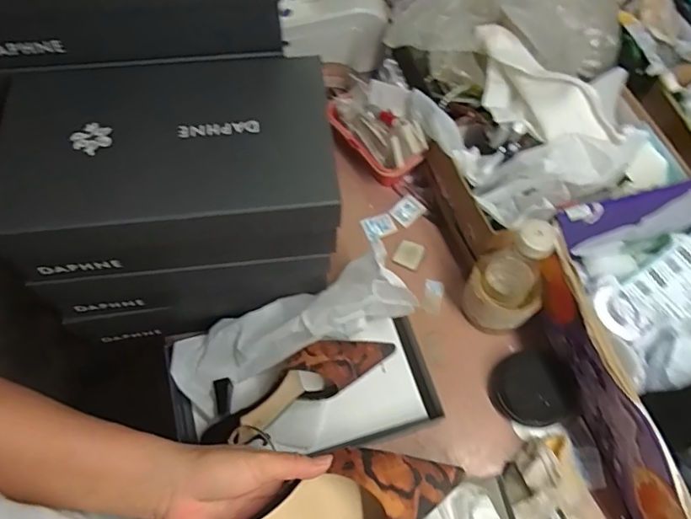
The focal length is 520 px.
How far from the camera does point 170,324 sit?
2.099ft

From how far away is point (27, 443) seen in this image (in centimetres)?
35.0

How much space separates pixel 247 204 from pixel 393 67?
0.416 metres

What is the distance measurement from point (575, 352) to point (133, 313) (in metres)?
0.521

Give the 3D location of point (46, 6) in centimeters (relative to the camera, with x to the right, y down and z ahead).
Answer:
(-25.6, -21.7, 44.4)

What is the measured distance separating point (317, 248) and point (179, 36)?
9.53 inches

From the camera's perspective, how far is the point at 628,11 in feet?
2.997

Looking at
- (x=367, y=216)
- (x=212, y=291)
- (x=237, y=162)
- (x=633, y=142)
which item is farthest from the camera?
(x=367, y=216)

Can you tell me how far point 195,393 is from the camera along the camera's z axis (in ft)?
2.074

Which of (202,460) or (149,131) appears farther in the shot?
(149,131)

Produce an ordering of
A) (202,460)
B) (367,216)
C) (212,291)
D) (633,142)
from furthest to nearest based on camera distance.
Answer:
(367,216) → (633,142) → (212,291) → (202,460)

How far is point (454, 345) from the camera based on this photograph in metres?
0.682

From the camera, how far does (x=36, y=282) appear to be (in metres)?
0.504

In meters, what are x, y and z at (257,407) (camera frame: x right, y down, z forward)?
(-0.101, 0.170, 0.594)

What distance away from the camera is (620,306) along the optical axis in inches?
25.71

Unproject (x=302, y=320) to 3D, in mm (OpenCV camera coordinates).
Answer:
(-46, 66, 559)

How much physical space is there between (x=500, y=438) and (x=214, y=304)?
383 millimetres

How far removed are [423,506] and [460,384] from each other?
0.858 ft

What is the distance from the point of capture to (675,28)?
0.850 metres

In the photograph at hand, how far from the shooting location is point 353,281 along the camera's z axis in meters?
0.556

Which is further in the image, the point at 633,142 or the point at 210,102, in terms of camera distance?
the point at 633,142

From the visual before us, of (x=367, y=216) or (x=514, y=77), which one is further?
(x=367, y=216)

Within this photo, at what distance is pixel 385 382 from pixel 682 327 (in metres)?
0.363
